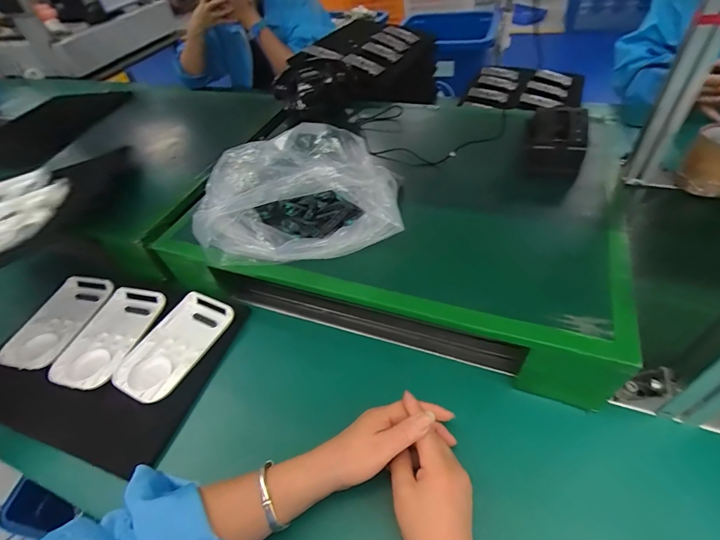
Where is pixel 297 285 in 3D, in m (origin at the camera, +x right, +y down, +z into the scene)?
(-0.077, 0.019, 0.461)

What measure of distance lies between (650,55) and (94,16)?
7.487 feet

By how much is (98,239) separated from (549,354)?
26.21 inches

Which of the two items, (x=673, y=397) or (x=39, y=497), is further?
(x=39, y=497)

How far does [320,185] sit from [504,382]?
31.9 centimetres

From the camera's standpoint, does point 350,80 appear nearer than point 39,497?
No

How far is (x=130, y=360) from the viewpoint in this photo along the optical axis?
506 millimetres

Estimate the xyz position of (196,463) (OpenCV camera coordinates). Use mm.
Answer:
(-189, 224, 428)

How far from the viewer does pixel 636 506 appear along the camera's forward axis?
0.381 m

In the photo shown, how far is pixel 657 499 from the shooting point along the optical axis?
1.244 feet

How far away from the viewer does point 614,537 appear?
374 millimetres

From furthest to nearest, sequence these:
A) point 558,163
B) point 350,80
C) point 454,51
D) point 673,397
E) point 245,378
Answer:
point 454,51 > point 350,80 > point 558,163 > point 245,378 > point 673,397

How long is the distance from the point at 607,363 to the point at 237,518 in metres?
0.373

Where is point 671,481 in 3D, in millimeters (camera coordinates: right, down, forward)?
(320, 217, 380)

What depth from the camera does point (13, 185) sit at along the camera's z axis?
66.3 centimetres

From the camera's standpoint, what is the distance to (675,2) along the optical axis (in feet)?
2.818

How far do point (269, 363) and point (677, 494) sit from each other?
18.57 inches

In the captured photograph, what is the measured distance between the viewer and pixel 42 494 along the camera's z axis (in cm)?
57.3

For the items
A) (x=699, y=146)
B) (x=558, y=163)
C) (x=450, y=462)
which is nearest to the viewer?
(x=450, y=462)

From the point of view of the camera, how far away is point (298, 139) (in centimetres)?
43.7

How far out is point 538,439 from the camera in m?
0.422

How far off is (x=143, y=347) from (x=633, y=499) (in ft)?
2.012
